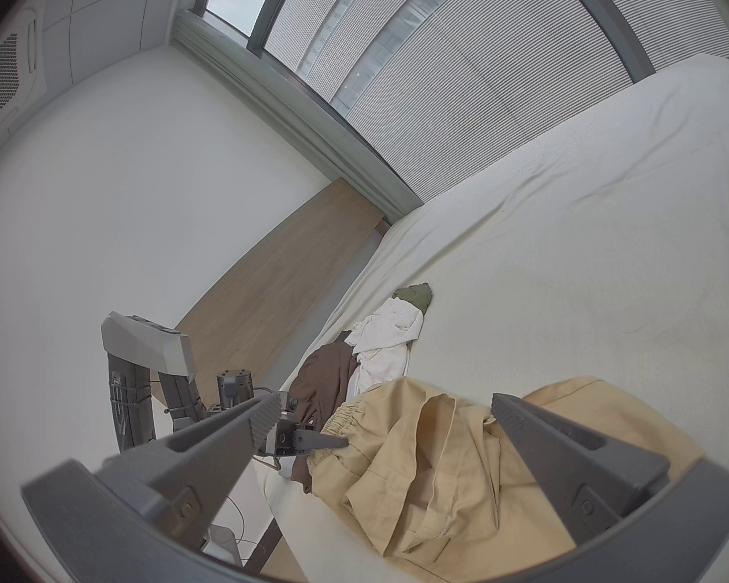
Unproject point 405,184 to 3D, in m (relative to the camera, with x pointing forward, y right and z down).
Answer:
(1.249, 0.234, -0.625)

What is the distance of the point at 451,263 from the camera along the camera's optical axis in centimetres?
55.1

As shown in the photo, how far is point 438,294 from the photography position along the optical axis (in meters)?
0.510

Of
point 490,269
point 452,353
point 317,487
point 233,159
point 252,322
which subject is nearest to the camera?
point 317,487

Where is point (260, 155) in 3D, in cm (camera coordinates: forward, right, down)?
(119.8, -64.2, -80.8)

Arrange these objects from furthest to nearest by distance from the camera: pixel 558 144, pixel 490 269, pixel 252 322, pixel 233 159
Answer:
pixel 233 159
pixel 252 322
pixel 558 144
pixel 490 269

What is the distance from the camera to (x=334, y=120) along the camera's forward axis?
43.53 inches

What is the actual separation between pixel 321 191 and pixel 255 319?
0.813 metres

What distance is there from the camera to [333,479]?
235mm

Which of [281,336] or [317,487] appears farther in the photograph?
[281,336]

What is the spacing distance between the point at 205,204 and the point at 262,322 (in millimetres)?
658

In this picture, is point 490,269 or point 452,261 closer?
point 490,269

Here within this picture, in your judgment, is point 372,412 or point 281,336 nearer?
point 372,412

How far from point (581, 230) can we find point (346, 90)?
55.85 inches

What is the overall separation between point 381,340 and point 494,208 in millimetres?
469

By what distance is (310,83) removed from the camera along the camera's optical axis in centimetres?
110.9

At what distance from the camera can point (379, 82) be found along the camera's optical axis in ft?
3.125

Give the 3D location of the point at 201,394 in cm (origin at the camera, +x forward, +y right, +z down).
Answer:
(74.1, -63.0, 39.3)

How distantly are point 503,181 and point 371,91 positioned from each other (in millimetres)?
946

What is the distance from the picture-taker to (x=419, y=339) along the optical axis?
45.3 cm

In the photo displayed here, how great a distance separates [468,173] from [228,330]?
140.6 centimetres

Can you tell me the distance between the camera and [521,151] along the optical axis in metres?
0.678

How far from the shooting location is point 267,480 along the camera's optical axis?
19.65 inches
